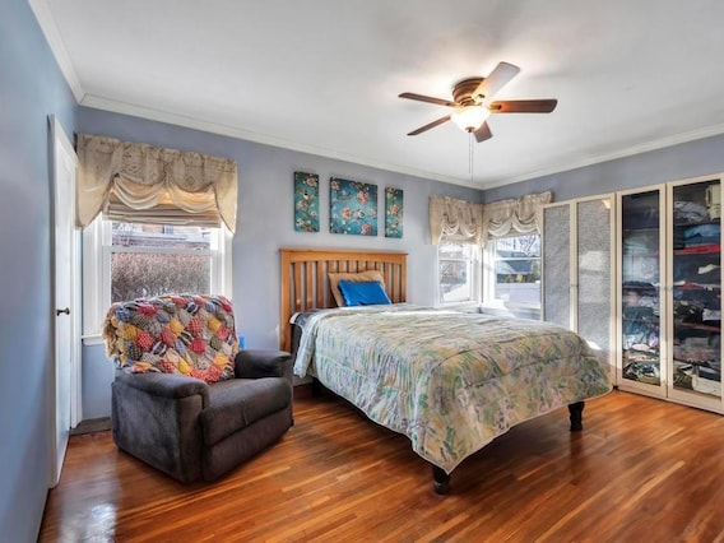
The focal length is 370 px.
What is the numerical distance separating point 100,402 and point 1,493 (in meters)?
1.86

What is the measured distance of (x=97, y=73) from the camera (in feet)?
8.13

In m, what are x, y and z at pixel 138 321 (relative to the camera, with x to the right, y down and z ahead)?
(-1.45, 0.33, 2.45)

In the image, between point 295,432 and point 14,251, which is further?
point 295,432

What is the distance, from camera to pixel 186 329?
8.66 ft

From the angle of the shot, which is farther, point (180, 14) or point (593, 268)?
point (593, 268)

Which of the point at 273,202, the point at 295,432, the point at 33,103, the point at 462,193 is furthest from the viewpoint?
the point at 462,193

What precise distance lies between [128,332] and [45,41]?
5.40 ft

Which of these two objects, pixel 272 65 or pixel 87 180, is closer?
pixel 272 65

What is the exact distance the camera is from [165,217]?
10.2ft

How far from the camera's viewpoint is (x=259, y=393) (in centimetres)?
232

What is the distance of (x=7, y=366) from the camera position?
138cm

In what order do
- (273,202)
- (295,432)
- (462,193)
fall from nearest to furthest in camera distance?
1. (295,432)
2. (273,202)
3. (462,193)

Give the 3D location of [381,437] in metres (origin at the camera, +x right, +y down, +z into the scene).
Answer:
(0.15, 1.19, 2.60)

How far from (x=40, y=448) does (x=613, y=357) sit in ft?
14.6

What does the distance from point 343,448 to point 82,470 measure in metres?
1.53

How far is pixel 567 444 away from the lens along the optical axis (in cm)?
244

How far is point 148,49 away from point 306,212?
1888mm

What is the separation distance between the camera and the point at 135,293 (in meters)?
3.07

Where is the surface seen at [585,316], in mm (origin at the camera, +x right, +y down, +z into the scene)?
(2394, 484, 3805)

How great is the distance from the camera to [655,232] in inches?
130

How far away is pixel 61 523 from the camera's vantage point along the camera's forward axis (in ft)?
5.80

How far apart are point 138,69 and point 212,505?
8.61 ft
